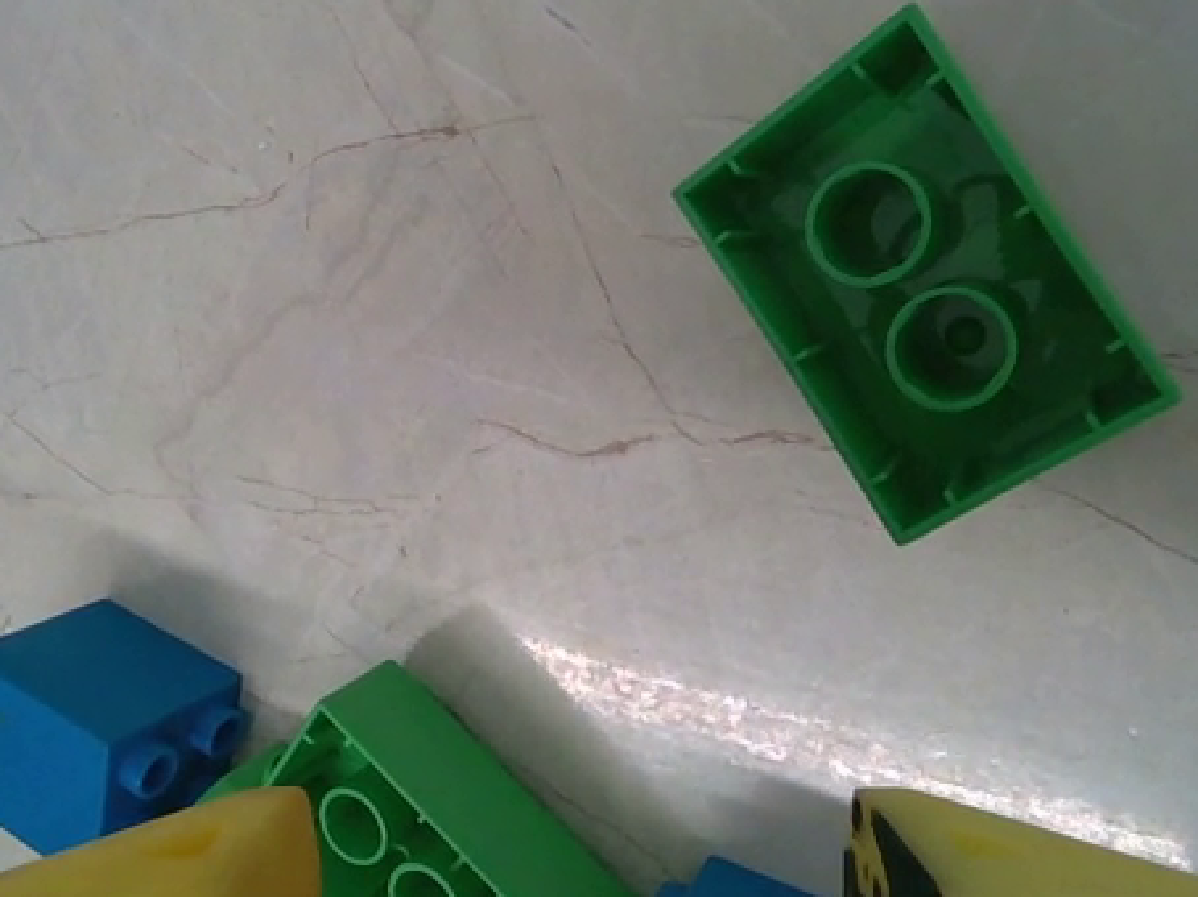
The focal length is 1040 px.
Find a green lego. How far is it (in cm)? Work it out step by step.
Position in the image: (948, 331)
Edges: (790, 101), (1040, 470)
Span in the image = √((1040 − 790)² + (470 − 101)²) = 446 px
Physical span ≈ 4.7 cm
Distance = focal length × physical span / span in the image = 1040 × 4.7 / 446 = 11.0 cm
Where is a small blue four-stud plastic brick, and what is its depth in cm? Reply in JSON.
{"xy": [96, 724], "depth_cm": 17.5}
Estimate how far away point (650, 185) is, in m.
0.144
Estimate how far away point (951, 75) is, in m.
0.103
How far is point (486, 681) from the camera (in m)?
0.172
